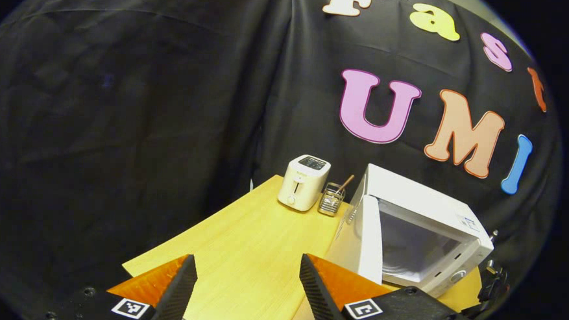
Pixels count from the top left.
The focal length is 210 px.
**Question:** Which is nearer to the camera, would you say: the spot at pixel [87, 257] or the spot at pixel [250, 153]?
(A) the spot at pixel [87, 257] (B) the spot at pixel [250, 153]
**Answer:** (A) the spot at pixel [87, 257]

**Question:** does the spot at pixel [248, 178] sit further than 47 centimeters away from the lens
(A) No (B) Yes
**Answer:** (B) Yes

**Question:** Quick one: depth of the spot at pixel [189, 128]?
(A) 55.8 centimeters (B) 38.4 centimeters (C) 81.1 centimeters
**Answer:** (A) 55.8 centimeters

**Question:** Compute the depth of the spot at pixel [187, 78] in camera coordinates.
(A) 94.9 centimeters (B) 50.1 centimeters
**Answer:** (B) 50.1 centimeters

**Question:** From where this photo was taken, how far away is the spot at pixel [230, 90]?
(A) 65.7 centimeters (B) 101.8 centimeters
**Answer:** (A) 65.7 centimeters

